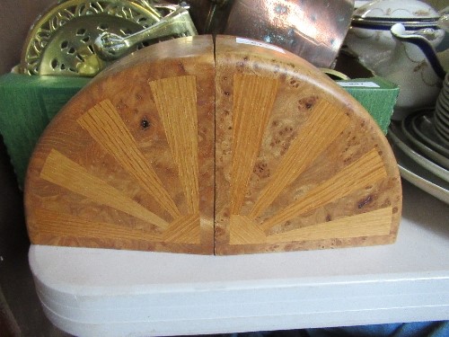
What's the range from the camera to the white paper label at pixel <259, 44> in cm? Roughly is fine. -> 49
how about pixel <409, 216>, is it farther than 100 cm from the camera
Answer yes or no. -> no
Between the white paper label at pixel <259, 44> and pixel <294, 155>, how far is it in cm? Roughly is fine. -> 9
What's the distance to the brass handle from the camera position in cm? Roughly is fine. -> 53
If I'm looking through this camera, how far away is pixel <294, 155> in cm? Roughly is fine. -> 50
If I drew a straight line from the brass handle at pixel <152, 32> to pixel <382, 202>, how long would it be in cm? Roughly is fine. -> 24
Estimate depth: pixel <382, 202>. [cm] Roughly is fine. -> 53
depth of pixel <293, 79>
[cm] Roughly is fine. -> 46
